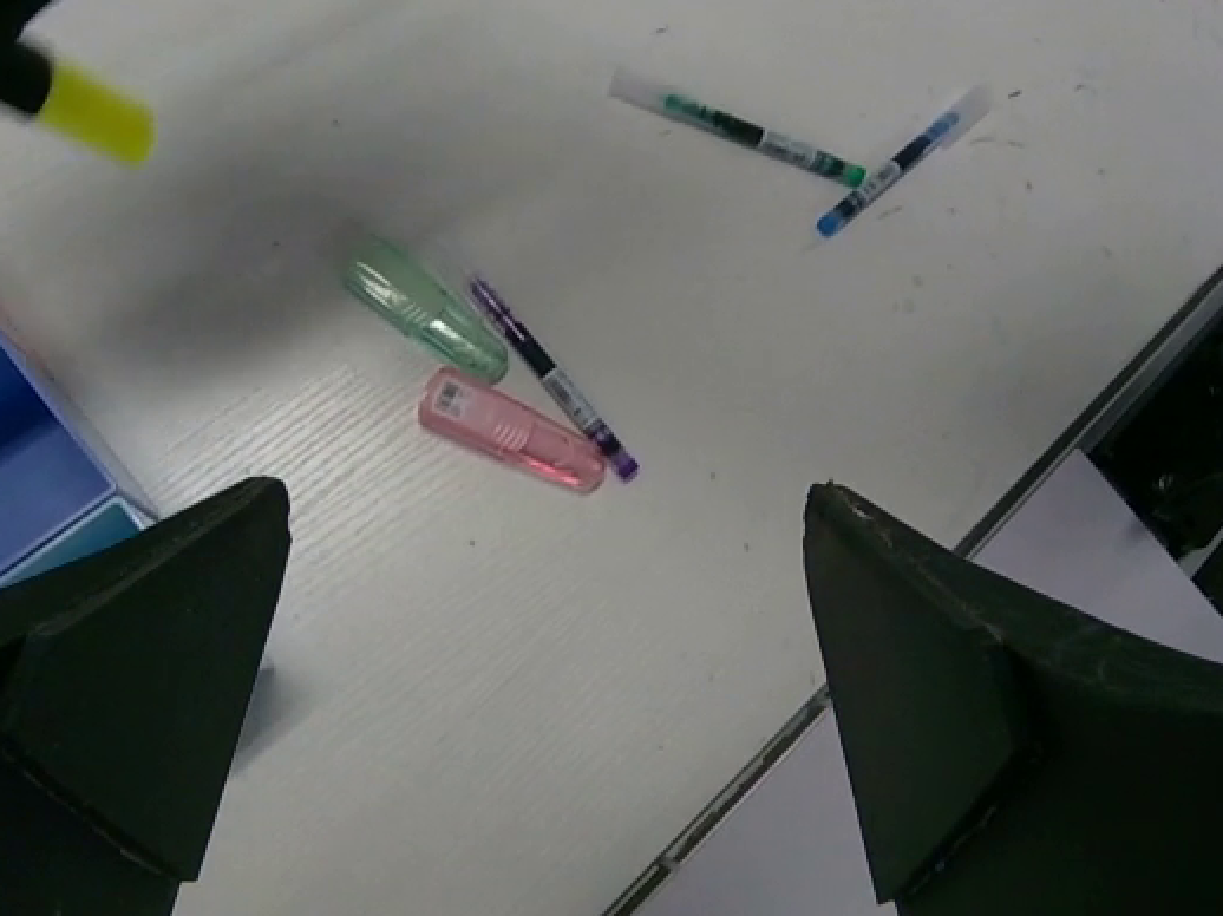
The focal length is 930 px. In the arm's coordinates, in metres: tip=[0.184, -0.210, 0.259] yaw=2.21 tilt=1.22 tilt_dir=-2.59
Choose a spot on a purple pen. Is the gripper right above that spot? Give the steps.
Purple pen: at (551, 378)
Going straight down, the gripper lands at: (423, 625)
Offset right in the picture ~ 0.050 m
Offset up in the picture ~ 0.107 m
Picture right, in the arm's axes = (cos(yaw), sin(yaw)) = (cos(2.21), sin(2.21)) = (-0.597, 0.803)
Picture up, in the arm's axes = (-sin(yaw), cos(yaw)) = (-0.803, -0.597)
Move = offset right * picture right + offset up * picture up = 0.050 * (-0.597, 0.803) + 0.107 * (-0.803, -0.597) = (-0.116, -0.024) m
Target = tip + move = (0.184, -0.210) + (-0.116, -0.024) = (0.068, -0.234) m
Distance to move = sqrt((-0.116)**2 + (-0.024)**2) = 0.118 m
Lined up (within 0.02 m)? 0.118 >= 0.02, so no
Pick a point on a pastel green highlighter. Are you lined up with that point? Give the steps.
Pastel green highlighter: at (423, 308)
Going straight down, the gripper lands at: (423, 625)
Offset right in the picture ~ -0.008 m
Offset up in the picture ~ 0.135 m
Picture right, in the arm's axes = (cos(yaw), sin(yaw)) = (cos(2.21), sin(2.21)) = (-0.597, 0.803)
Picture up, in the arm's axes = (-sin(yaw), cos(yaw)) = (-0.803, -0.597)
Move = offset right * picture right + offset up * picture up = -0.008 * (-0.597, 0.803) + 0.135 * (-0.803, -0.597) = (-0.104, -0.087) m
Target = tip + move = (0.184, -0.210) + (-0.104, -0.087) = (0.080, -0.297) m
Distance to move = sqrt((-0.104)**2 + (-0.087)**2) = 0.136 m
Lined up (within 0.02 m)? 0.136 >= 0.02, so no
